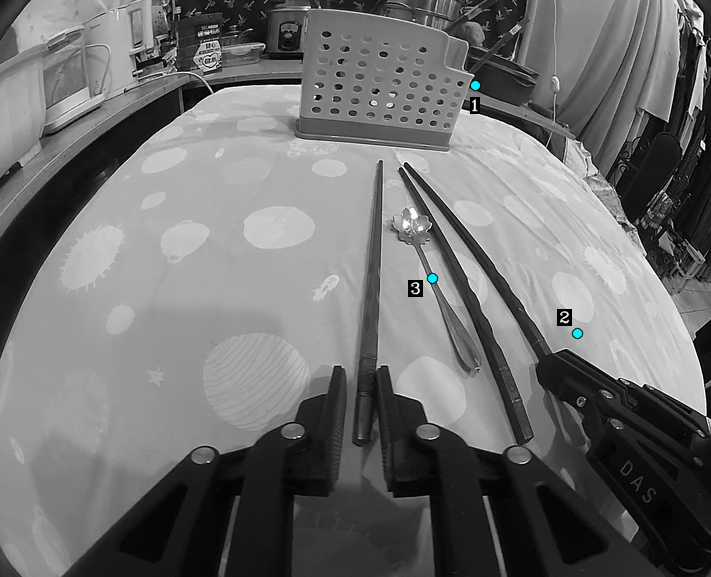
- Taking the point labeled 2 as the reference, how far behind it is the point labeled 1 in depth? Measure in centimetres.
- approximately 53.3 cm
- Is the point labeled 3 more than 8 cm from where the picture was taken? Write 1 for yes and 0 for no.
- 1
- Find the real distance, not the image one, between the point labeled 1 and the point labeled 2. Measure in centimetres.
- approximately 86.9 cm
